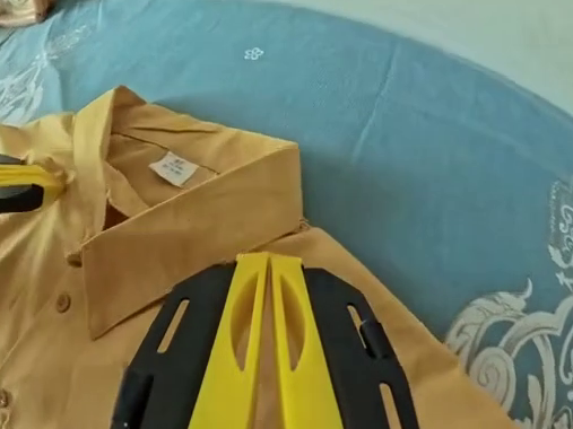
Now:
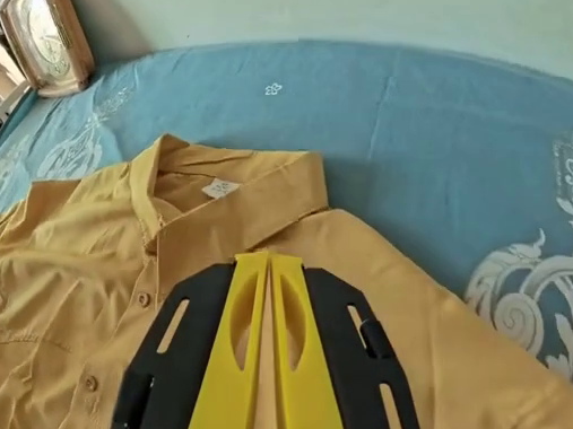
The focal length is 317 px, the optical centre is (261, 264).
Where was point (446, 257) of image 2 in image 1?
[430, 296]
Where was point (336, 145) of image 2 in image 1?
[317, 135]
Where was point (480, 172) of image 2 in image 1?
[476, 200]
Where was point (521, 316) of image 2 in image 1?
[496, 374]
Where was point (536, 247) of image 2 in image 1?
[521, 299]
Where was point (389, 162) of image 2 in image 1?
[377, 168]
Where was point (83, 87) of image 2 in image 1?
[40, 19]
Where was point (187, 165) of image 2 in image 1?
[138, 128]
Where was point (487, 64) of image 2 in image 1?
[495, 80]
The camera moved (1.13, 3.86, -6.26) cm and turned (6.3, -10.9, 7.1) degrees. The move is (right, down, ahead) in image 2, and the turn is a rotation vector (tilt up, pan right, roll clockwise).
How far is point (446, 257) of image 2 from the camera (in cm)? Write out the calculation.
Same point in image 1: (430, 296)
Lens distortion: too large to triangulate
Depth by eye ≈ 27.8 cm
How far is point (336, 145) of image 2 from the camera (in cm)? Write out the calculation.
Same point in image 1: (317, 135)
Lens distortion: too large to triangulate
Depth by eye ≈ 38.3 cm
